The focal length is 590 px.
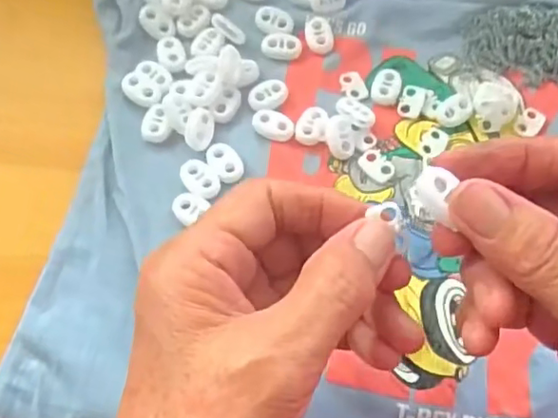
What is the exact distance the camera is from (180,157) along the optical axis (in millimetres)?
303

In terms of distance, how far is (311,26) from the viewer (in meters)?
0.338

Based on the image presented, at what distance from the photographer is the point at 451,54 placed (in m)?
0.338

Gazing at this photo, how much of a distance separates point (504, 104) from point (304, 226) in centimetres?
16.7

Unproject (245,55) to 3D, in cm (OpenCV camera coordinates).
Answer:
(-1.9, -8.5, 33.1)

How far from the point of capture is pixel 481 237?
191mm

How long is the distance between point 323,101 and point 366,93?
24mm

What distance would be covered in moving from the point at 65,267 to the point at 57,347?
3.8 centimetres

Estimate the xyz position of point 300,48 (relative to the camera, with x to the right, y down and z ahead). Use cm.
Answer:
(1.2, -9.0, 33.3)

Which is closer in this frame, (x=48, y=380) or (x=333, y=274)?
(x=333, y=274)

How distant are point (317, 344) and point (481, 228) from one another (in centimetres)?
6.7

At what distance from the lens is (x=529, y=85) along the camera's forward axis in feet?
1.085

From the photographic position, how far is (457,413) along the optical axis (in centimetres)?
25.3

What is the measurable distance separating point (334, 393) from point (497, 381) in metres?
0.071

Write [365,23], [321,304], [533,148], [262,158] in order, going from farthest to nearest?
[365,23], [262,158], [533,148], [321,304]

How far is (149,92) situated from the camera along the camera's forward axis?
1.030 feet

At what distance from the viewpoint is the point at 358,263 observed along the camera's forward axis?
18.5 cm

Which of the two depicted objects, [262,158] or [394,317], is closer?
[394,317]

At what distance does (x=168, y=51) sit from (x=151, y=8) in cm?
3.0

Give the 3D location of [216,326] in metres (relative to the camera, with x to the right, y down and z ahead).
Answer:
(-0.018, 0.034, 0.171)

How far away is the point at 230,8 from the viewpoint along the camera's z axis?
347mm

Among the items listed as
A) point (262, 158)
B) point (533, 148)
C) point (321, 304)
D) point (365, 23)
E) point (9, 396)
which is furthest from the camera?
point (365, 23)

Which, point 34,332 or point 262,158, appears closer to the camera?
point 34,332
